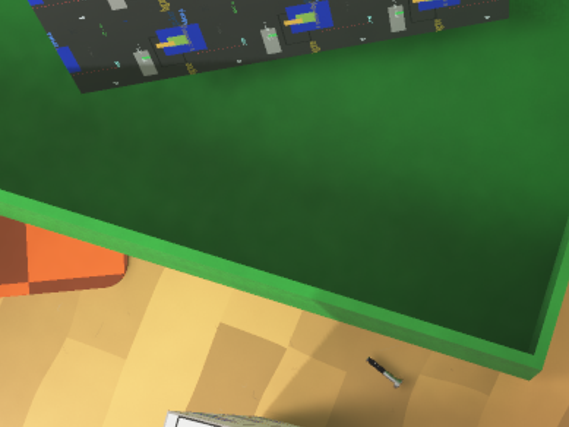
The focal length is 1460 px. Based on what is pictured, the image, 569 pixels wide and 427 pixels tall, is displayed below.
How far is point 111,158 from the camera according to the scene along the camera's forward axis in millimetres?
705

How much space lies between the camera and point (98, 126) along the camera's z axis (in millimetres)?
708

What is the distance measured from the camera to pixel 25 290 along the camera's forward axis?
0.704 m

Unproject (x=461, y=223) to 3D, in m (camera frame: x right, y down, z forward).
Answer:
(0.083, 0.004, 0.680)

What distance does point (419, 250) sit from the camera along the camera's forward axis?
0.680 metres

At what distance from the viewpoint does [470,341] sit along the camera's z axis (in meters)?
0.555

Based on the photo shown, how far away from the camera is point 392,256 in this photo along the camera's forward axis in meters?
0.681

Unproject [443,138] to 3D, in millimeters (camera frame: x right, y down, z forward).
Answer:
(75, -36, 686)

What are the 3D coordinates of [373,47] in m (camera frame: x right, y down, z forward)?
(0.043, -0.079, 0.697)

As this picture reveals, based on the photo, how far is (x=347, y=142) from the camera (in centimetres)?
69.2

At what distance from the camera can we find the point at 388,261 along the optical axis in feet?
2.235

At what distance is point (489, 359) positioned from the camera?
590 mm
